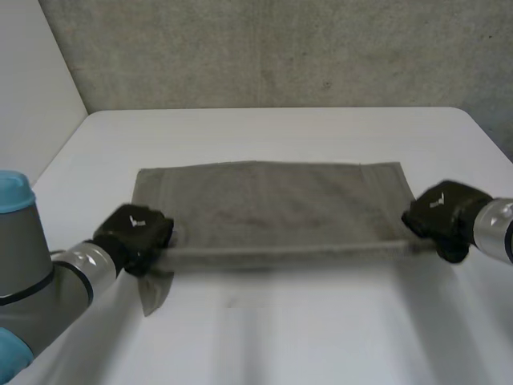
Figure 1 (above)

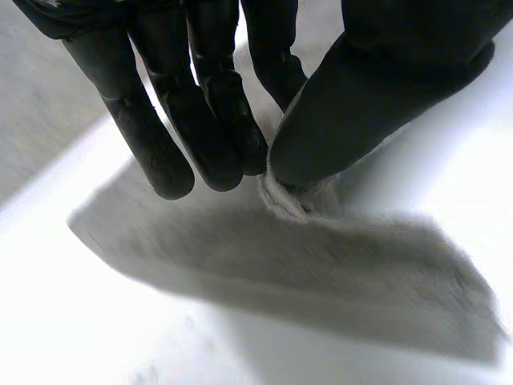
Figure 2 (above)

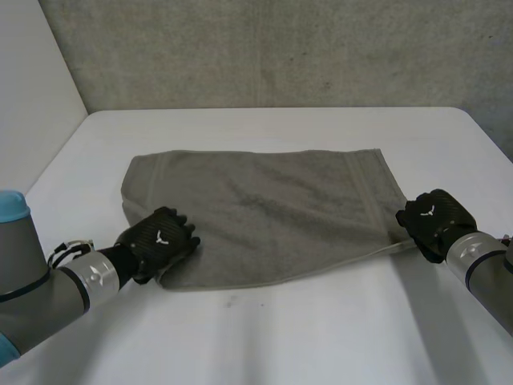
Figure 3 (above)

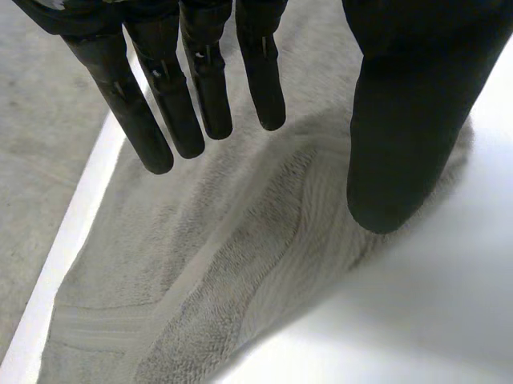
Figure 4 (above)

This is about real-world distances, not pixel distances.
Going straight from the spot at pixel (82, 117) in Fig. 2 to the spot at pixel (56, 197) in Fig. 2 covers 234 mm.
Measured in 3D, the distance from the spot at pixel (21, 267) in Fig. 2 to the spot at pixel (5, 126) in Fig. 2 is 331 mm.
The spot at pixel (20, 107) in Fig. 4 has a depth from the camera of 584 mm.
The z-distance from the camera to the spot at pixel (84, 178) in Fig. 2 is 452 mm.
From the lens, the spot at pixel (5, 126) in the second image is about 557 mm away.
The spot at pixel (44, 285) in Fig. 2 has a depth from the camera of 308 mm.
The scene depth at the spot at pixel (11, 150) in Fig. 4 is 562 mm.
